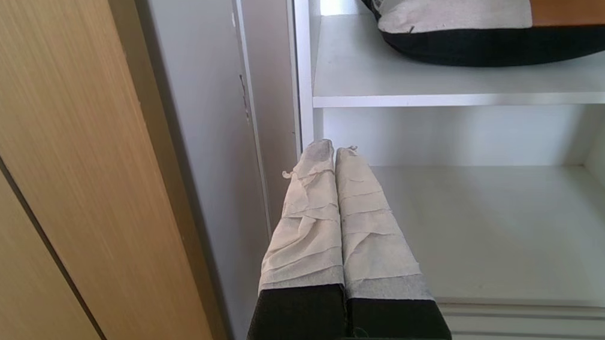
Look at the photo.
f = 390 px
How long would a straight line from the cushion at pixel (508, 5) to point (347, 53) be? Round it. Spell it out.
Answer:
twenty-two centimetres
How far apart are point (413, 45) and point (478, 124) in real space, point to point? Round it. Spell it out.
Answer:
fifty centimetres
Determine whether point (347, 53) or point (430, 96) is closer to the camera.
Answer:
point (430, 96)
